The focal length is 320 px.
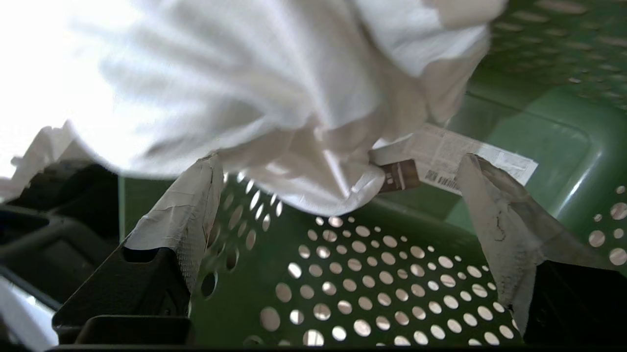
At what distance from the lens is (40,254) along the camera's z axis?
0.947 feet

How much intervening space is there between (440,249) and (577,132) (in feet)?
0.629

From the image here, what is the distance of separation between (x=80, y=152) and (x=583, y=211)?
2.253 ft

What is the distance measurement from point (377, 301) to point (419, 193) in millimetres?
147

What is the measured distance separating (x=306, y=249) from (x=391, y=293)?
0.319 feet

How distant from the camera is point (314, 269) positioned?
1.048ft

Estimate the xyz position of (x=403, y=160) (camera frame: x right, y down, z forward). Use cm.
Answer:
(10.9, -1.8, 38.2)

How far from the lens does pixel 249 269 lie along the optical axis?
27.5cm

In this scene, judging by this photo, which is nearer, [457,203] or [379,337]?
[379,337]

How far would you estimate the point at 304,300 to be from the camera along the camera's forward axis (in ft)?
0.953

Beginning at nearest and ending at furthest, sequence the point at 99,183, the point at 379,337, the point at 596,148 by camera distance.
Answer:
1. the point at 379,337
2. the point at 596,148
3. the point at 99,183

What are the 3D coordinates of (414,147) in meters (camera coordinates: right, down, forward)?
(0.120, -0.032, 0.375)

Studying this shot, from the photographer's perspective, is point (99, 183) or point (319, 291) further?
point (99, 183)

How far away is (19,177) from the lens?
0.547 m

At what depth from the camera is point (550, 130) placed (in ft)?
1.111

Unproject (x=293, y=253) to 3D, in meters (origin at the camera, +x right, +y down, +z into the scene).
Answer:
(-0.020, 0.079, 0.321)

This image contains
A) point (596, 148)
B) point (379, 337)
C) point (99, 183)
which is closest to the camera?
point (379, 337)

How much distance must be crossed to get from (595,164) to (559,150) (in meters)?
0.036

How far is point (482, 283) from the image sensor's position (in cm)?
35.8

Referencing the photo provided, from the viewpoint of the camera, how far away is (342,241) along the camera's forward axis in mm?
360

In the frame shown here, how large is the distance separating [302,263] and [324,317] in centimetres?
5.8

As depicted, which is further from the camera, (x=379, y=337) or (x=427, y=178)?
(x=427, y=178)

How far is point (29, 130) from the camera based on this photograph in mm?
504
